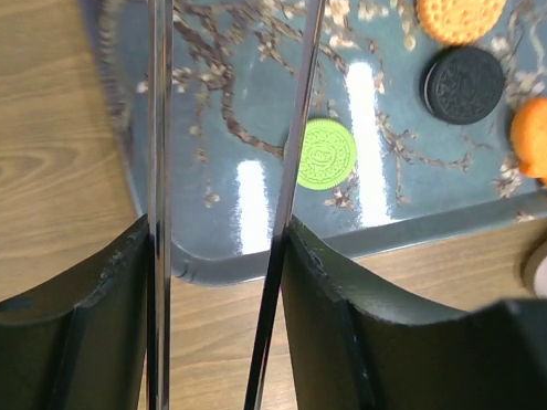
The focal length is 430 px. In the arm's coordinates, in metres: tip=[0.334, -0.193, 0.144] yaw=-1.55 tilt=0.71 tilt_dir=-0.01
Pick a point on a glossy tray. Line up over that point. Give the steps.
Glossy tray: pixel (396, 180)
Where the gripper would land: (214, 166)
Gap right in the image ≈ 0.117 m
Gap up in the image ≈ -0.011 m
Image right, in the arm's axes = (cos(yaw), sin(yaw)) = (cos(-1.55), sin(-1.55)) = (0.021, -1.000)
Image up, in the arm's axes = (-sin(yaw), cos(yaw)) = (1.000, 0.021)
Move = gap right × image right + gap up × image up = 0.117 × (0.021, -1.000) + (-0.011) × (1.000, 0.021) = (-0.009, -0.117) m
New position = tip + move = (0.334, -0.193) + (-0.009, -0.117) = (0.325, -0.310) m
Length of the move = √((-0.009)² + (-0.117)²) = 0.117 m
Lined up to begin with (within 0.02 m)? 0.117 ≥ 0.02, so no
